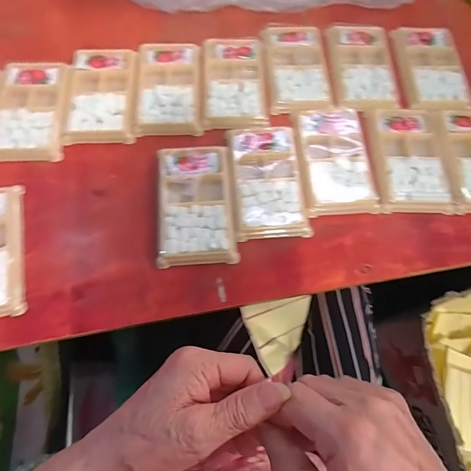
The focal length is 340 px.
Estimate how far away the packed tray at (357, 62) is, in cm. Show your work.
Edges: (363, 25), (363, 110)
Actual size ≈ 11.0 cm
Size in pixels = 110 - 25 = 85 px
Distance = focal length * actual size / size in pixels = 340 * 11.0 / 85 = 44.0 cm
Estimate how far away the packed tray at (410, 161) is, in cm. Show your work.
Edges: (397, 109), (420, 212)
Actual size ≈ 12.0 cm
Size in pixels = sqrt((420 - 397)^2 + (212 - 109)^2) = 106 px
Distance = focal length * actual size / size in pixels = 340 * 12.0 / 106 = 38.5 cm
